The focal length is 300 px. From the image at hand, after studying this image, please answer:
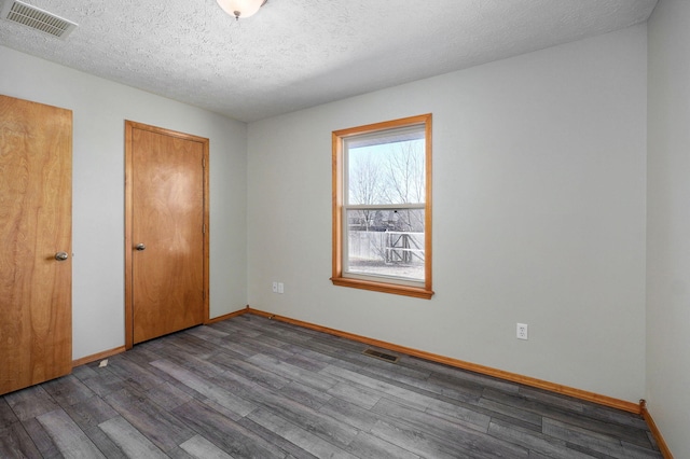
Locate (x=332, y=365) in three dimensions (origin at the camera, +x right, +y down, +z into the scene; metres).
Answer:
(-0.11, 1.21, 2.69)

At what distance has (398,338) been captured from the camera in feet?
9.82

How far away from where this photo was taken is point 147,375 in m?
2.51

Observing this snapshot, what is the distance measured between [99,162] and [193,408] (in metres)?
2.34

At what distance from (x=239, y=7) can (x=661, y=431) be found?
341cm

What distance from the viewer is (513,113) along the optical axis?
2420mm

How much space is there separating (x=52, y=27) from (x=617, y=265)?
13.7ft

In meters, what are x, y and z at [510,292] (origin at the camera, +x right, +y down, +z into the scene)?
(1.33, 0.51, 2.44)

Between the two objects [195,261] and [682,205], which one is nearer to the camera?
[682,205]

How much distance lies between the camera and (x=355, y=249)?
3.45 meters

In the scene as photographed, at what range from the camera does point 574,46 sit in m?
2.19

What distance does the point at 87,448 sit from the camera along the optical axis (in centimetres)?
171

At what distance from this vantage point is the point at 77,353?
105 inches

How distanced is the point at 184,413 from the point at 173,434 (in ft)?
0.68

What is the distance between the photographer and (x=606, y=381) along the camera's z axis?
2.11 m

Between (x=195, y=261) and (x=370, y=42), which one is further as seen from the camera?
(x=195, y=261)

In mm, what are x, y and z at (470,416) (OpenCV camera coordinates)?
(820, 1221, 1985)

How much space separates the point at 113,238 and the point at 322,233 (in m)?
2.05

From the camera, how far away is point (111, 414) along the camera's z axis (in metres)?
2.02

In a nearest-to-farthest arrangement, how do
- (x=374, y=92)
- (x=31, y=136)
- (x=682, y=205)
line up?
(x=682, y=205) → (x=31, y=136) → (x=374, y=92)

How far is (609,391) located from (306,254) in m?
2.88

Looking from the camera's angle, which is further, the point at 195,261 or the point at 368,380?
the point at 195,261

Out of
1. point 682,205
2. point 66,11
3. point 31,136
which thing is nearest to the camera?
point 682,205
